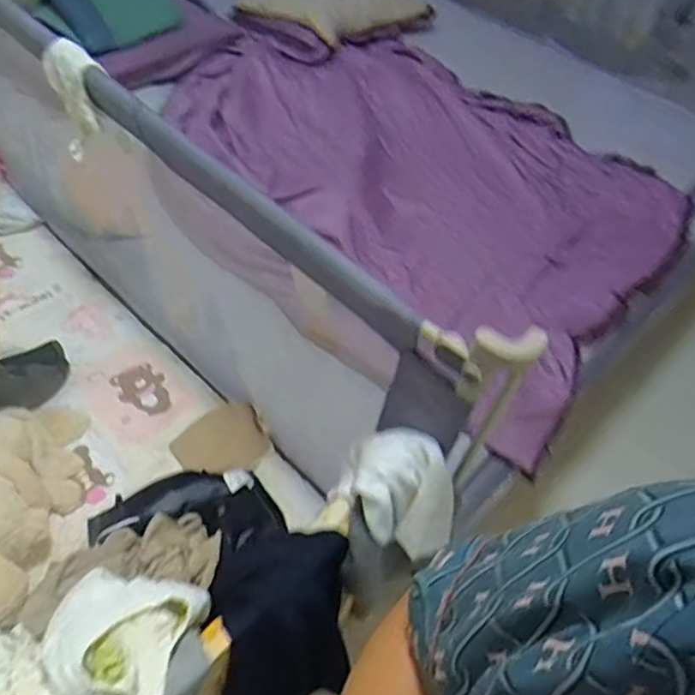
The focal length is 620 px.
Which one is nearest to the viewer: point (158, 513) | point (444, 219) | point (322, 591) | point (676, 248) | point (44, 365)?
point (322, 591)

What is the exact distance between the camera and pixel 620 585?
0.795 feet

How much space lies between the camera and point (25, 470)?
0.994 m

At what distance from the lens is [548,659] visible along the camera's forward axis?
0.260m

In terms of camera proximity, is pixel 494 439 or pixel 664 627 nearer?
pixel 664 627

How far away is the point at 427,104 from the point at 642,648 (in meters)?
1.894

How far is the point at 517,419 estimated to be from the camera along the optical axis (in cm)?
125.9

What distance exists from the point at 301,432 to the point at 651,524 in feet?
3.069

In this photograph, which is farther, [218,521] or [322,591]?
[218,521]

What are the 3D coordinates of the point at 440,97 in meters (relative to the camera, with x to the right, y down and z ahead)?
(0.286, -0.778, 1.938)

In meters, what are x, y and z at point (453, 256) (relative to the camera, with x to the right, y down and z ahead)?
(0.259, -0.223, 1.536)

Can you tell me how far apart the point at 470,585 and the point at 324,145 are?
1559 millimetres

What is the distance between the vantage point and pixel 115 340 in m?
1.275

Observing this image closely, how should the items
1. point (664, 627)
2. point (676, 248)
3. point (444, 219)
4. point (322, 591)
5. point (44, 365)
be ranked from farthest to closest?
point (676, 248) > point (444, 219) > point (44, 365) > point (322, 591) > point (664, 627)

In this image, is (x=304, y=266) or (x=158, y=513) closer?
(x=304, y=266)

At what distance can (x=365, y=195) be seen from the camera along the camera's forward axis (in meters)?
1.620

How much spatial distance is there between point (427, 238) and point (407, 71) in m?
0.735

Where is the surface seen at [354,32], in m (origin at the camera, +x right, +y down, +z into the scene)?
(0.021, -1.026, 2.011)

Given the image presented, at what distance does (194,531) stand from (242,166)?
3.412 feet

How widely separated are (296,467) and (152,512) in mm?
303

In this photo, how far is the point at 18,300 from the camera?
131.5 cm

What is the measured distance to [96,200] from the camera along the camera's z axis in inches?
47.58

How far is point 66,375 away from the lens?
1.204m
